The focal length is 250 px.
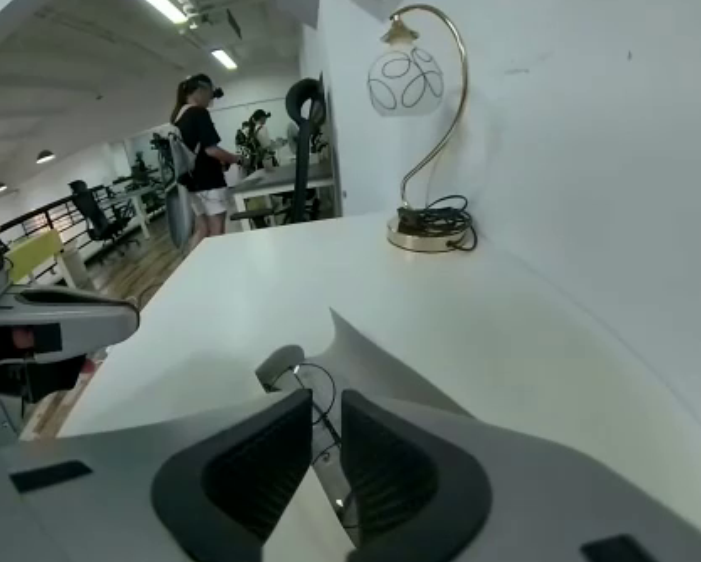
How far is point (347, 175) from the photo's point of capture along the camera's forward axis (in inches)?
33.22

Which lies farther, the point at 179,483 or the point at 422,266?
the point at 422,266

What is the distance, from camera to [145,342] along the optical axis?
25.9 centimetres

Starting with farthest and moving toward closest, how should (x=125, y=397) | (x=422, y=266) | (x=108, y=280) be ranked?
1. (x=108, y=280)
2. (x=422, y=266)
3. (x=125, y=397)

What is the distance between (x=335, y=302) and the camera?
0.319 meters

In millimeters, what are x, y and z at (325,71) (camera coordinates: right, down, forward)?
(-78, -776, 774)

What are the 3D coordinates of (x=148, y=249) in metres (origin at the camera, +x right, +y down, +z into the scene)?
(-2.622, -0.397, 2.712)

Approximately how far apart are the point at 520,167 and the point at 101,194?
4.860m

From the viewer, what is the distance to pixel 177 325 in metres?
0.288

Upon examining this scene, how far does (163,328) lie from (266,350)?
16.1cm

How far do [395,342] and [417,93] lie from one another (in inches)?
14.14

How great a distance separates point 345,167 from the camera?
828 mm

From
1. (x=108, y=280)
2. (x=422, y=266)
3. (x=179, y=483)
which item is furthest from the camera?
(x=108, y=280)

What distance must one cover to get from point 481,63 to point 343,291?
434 mm

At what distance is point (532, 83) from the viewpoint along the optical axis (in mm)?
247

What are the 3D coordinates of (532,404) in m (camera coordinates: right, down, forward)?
(0.149, 0.100, 0.175)

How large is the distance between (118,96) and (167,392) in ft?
19.828

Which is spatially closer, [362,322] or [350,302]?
[362,322]

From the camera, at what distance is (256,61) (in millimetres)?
3489

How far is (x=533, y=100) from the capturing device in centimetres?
25.6

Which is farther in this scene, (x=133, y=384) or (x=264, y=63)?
(x=264, y=63)

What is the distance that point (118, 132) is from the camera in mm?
3206

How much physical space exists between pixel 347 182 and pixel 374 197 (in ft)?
0.366
